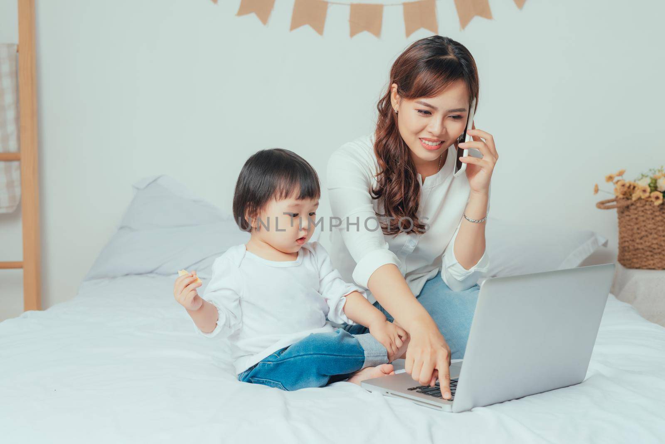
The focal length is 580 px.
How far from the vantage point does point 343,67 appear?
8.11 feet

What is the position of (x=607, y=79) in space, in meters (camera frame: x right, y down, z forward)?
(1.16, -0.60, 2.44)

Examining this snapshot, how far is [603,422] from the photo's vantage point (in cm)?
78

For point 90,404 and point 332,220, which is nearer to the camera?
point 90,404

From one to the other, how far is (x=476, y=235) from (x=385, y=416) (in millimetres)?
602

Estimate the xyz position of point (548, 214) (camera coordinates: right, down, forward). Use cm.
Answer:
(94, -3, 250)

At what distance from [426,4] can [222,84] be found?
0.92 m

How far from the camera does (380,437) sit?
0.74 meters

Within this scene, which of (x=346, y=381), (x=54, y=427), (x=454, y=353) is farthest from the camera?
(x=454, y=353)

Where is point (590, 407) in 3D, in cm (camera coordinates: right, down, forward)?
(37, 27, 83)

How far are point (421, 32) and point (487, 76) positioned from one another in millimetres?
337

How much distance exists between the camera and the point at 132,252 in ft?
7.02

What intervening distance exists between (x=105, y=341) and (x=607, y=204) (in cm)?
202

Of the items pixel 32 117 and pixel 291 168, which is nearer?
pixel 291 168

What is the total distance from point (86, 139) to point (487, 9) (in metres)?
1.79

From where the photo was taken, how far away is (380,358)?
1080 mm

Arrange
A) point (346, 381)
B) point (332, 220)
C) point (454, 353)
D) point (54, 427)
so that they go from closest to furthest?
point (54, 427)
point (346, 381)
point (454, 353)
point (332, 220)

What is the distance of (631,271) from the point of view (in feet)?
7.27

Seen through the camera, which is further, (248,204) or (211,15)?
(211,15)

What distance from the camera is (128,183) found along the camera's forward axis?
8.14 feet

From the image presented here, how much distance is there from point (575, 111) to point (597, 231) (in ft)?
1.74

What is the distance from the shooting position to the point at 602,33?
7.95 feet

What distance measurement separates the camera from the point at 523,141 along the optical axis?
2467 mm
